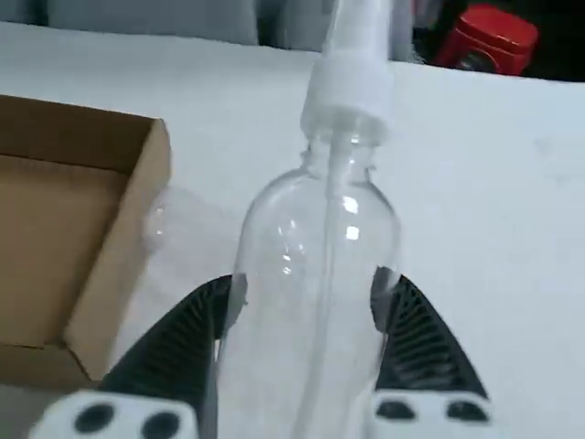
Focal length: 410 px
Depth-wise, of point [204, 184] and point [145, 28], the nearer is point [204, 184].
Point [145, 28] and point [528, 84] sit about 18.8 inches from each other.
Of point [545, 414] and point [569, 150], the camera is farther from point [569, 150].
The range from the camera to point [528, 84] is 21.5 inches.
Point [553, 208] is farther from the camera than point [44, 399] by 6.7 inches.
